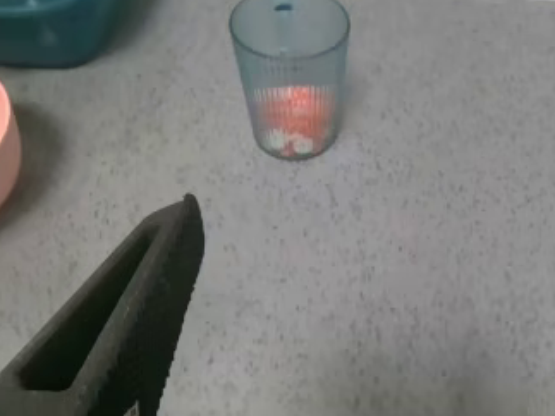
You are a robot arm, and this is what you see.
**Question:** Depth order question: does the cup at pixel column 289, row 69 come after pixel column 62, row 121 going away from the camera? Write 1 for yes and 0 for no.
**Answer:** 0

**Question:** Quick one: depth of pixel column 358, row 59? Give it in centimeters. Round it. Don't use digits.
**Answer:** Fifty-four centimetres.

**Question:** How far is pixel column 494, row 114 from where the picture was taken? Give it in centimeters. Round it. Don't use digits.
**Answer:** Forty-nine centimetres.

**Question:** Please identify which of pixel column 243, row 284 and pixel column 18, row 97 is nearest the camera.
**Answer:** Pixel column 243, row 284.

**Question:** Using depth, how far is the cup at pixel column 289, row 69 from pixel column 243, row 284? Give it in centimeters. Round it. Don't use digits.
**Answer:** Fifteen centimetres.

